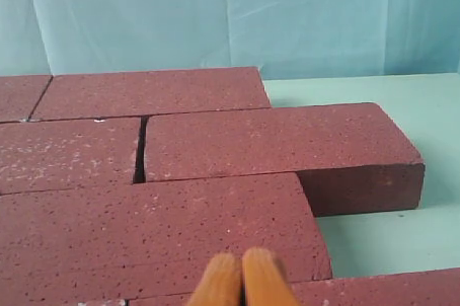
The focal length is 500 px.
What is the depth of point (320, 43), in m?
0.685
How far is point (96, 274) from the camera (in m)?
0.307
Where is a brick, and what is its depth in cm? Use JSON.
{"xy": [355, 162], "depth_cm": 41.6}
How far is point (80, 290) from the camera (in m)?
0.296
